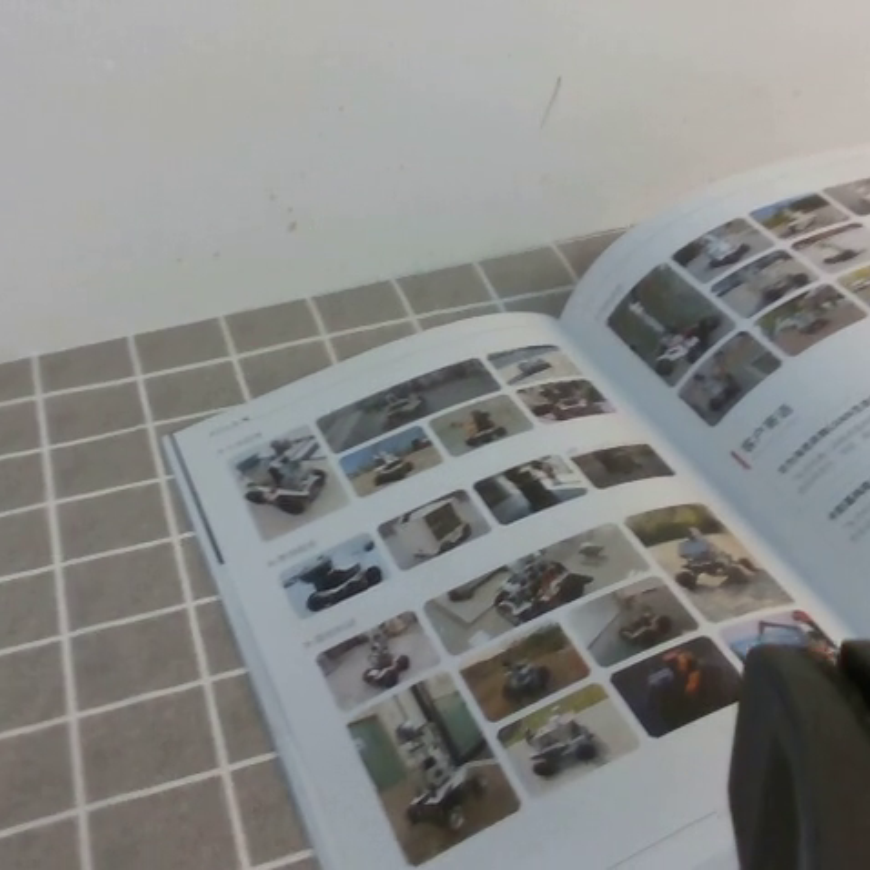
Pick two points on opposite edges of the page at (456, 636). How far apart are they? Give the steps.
Physical size ≈ 20.6 cm
Edges: (265, 708), (734, 533)
Apparent size = √((734 − 265)² + (708 − 533)²) = 501 px
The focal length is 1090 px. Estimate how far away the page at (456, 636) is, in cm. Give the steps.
Depth = focal length × physical size / apparent size = 1090 × 20.6 / 501 = 44.8 cm
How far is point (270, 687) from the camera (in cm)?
42.7
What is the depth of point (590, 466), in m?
0.49
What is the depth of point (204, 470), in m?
0.52
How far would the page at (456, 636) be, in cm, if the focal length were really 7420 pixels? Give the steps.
Depth = focal length × physical size / apparent size = 7420 × 20.6 / 501 = 305.1 cm
